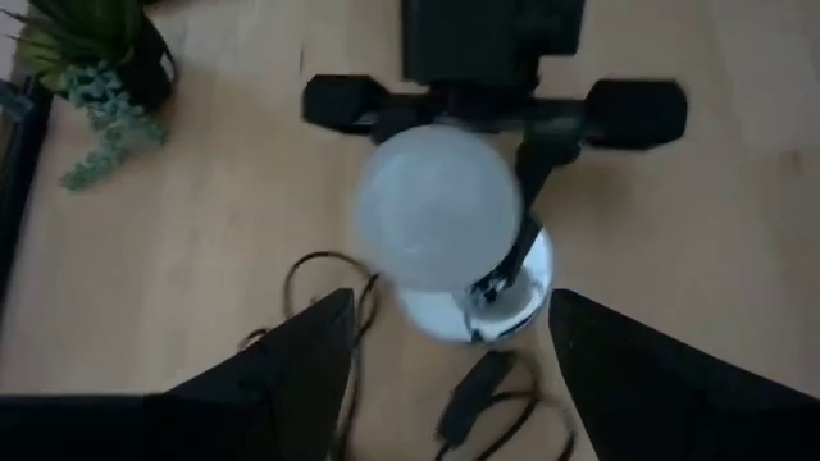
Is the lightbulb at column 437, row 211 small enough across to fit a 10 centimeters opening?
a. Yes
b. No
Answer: a
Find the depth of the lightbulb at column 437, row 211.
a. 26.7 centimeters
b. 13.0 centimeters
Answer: b
